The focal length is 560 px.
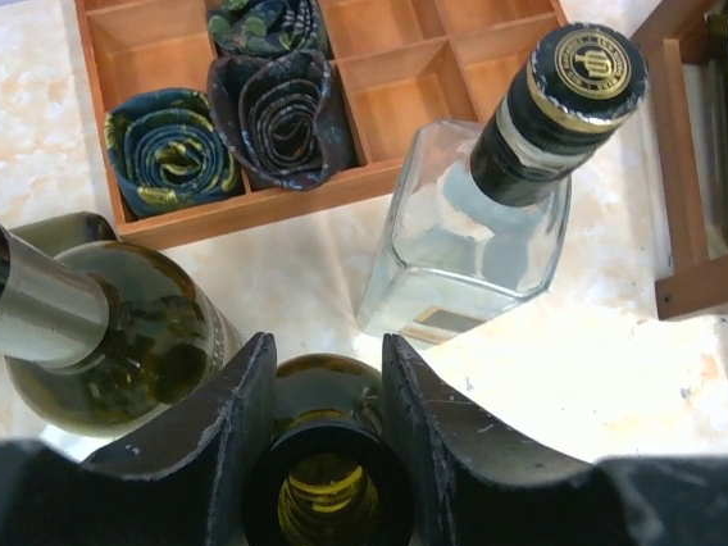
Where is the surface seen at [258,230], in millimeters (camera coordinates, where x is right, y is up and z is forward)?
(-79, 32, 405)

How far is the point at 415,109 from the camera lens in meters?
0.435

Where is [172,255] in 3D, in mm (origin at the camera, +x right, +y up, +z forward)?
(-140, 13, 394)

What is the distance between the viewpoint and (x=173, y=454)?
72mm

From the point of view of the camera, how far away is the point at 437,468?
0.078 meters

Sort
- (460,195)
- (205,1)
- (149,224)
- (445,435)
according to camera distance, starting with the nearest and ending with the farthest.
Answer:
(445,435), (460,195), (149,224), (205,1)

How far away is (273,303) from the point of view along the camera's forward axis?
0.392 m

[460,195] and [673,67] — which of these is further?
[673,67]

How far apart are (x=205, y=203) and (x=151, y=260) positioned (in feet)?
0.538

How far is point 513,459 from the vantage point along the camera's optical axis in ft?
0.232

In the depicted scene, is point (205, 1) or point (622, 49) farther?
point (205, 1)

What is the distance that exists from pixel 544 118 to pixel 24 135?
0.413 metres

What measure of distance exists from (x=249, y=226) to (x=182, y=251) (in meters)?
0.052

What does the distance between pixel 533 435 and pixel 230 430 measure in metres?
0.342

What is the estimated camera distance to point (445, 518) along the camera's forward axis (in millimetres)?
74

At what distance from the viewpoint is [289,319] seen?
15.37 inches

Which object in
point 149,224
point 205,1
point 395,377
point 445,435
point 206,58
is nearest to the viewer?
point 445,435

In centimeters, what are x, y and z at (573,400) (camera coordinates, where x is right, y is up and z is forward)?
(14.5, -8.9, 39.4)

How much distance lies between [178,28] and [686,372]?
0.456 metres

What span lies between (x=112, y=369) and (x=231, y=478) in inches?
4.15

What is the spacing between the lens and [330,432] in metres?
0.097

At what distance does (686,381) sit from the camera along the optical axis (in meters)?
0.405

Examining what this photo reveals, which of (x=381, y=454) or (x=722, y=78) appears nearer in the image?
(x=381, y=454)
